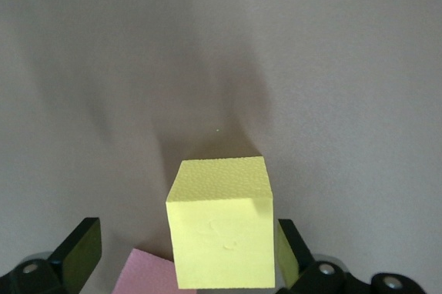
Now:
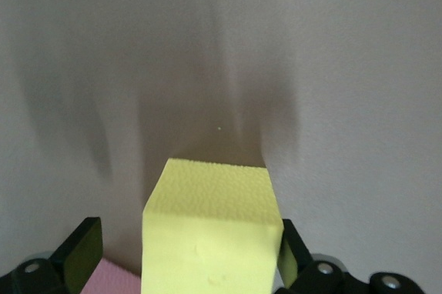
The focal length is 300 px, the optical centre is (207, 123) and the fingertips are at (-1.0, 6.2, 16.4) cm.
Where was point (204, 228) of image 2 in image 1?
[213, 207]
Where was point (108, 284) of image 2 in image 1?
[150, 270]
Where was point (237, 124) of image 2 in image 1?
[231, 124]
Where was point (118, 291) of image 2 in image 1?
[159, 274]
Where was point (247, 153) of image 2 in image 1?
[245, 146]
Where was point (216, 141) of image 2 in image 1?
[217, 141]
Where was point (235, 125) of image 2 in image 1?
[230, 125]
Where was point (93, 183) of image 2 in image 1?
[124, 190]
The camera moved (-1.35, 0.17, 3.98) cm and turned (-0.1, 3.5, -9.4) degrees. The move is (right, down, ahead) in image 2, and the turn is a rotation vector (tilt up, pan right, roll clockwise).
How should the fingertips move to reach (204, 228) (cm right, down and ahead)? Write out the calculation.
Match in image 1: (213, 207)
Lens distortion: small
Corrected for the turn = (213, 207) rotated by (0.1, -3.5, 9.4) degrees = (181, 205)
Disparity in x = 181 - 204 = -23 px
Pixels from centre = 181 - 207 = -26 px
Depth = (focal length × move right - pixels from centre × move ahead) / disparity = (300 × (-1.35) - (-26) × 3.98) / (-23) = (-405 - (-103.48)) / (-23) = -301.52 / (-23) = 13.1 cm
Right of the camera = (x - centre x) × depth / focal length = (204 - 207) × 13.1 / 300 = -0.1 cm
Down from the camera = (y - centre y) × depth / focal length = (228 - 123) × 13.1 / 300 = 4.6 cm
Offset = (right, down, depth) - fingertips = (-0.1, 4.6, 13.1) - (-1.0, 6.2, 16.4) = (0.9, -1.6, -3.3) cm
Between the fingers? no
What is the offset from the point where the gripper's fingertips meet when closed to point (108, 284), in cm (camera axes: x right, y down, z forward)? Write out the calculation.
Match in image 1: (150, 270)
Lens distortion: small
Corrected for the turn = (150, 270) rotated by (0.1, -3.5, 9.4) degrees = (107, 259)
Disparity in y = 259 - 284 = -25 px
Pixels from centre = 259 - 123 = 136 px
Depth = (focal length × move down - pixels from centre × move ahead) / disparity = (300 × 0.17 - 136 × 3.98) / (-25) = (51 - 541.28) / (-25) = -490.28 / (-25) = 19.6 cm
Right of the camera ≈ -6.6 cm
Down from the camera ≈ 10.7 cm
Offset = (right, down, depth) - fingertips = (-6.6, 10.7, 19.6) - (-1.0, 6.2, 16.4) = (-5.6, 4.5, 3.2) cm
Between the fingers? no
